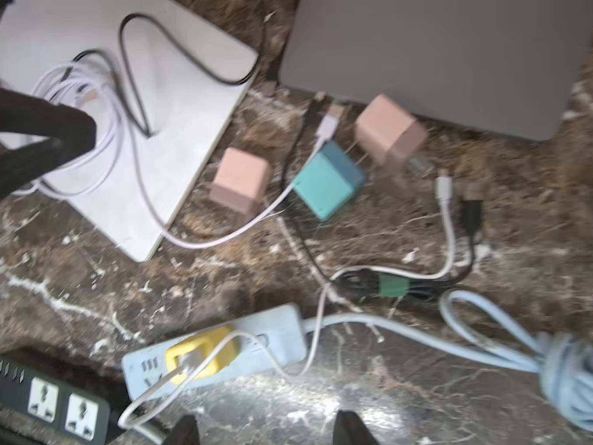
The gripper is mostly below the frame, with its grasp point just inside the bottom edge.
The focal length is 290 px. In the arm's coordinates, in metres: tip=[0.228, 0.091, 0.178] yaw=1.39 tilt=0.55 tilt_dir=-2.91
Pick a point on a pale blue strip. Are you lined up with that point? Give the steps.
Pale blue strip: pixel (272, 336)
Going straight down, the gripper lands at: (313, 334)
Gap right in the image ≈ -0.033 m
Gap up in the image ≈ -0.002 m
Image right, in the arm's axes = (cos(yaw), sin(yaw)) = (cos(1.39), sin(1.39)) = (0.180, 0.984)
Image up, in the arm's axes = (-sin(yaw), cos(yaw)) = (-0.984, 0.180)
Move = gap right × image right + gap up × image up = -0.033 × (0.180, 0.984) + (-0.002) × (-0.984, 0.180) = (-0.004, -0.033) m
Goal = tip + move = (0.228, 0.091) + (-0.004, -0.033) = (0.224, 0.058) m
Distance to move = √((-0.004)² + (-0.033)²) = 0.033 m
Lined up (within 0.02 m)? 0.033 ≥ 0.02, so no
